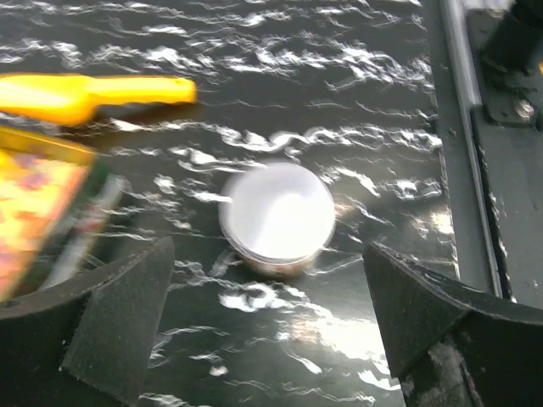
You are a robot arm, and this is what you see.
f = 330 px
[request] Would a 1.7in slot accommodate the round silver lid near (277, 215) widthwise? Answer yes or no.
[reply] No
